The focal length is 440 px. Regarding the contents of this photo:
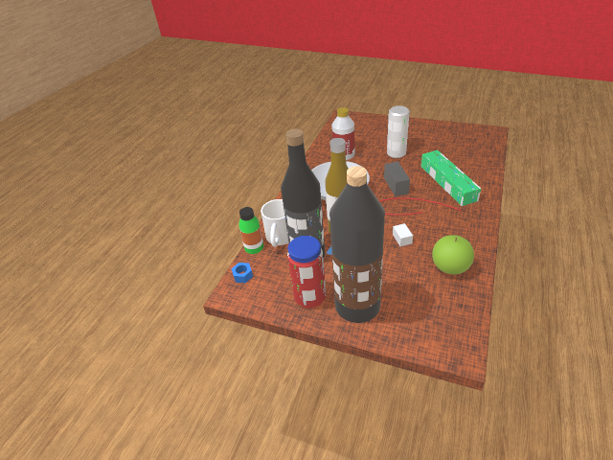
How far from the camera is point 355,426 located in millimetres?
1309

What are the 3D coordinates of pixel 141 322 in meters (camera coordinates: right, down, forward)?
(-0.620, 0.347, 1.664)

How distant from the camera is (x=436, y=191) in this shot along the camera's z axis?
110.7cm

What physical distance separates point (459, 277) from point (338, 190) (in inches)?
11.85

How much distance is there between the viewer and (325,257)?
967 mm

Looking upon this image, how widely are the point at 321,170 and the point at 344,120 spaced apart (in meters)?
0.150

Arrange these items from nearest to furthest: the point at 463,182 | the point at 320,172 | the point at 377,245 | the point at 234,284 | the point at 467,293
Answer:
the point at 377,245
the point at 467,293
the point at 234,284
the point at 463,182
the point at 320,172

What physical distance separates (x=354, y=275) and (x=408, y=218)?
348mm

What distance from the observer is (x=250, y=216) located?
932 millimetres

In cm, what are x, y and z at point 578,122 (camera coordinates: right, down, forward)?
(151.1, -59.7, 245.9)

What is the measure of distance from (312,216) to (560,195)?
5.338 feet

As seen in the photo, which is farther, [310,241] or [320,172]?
[320,172]

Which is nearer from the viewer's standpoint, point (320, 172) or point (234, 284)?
point (234, 284)

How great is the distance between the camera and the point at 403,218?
3.409ft

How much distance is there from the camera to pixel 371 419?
4.340 feet

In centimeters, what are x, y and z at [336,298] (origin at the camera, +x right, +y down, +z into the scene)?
(5.6, 12.7, 82.4)

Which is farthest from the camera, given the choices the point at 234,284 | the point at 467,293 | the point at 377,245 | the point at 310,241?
the point at 234,284

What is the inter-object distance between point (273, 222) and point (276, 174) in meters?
1.383

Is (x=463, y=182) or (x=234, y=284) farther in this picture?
(x=463, y=182)

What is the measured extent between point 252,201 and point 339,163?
1310 millimetres

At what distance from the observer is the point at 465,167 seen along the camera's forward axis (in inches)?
46.13

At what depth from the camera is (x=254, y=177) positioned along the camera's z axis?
2313 mm

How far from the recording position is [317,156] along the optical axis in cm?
126.8
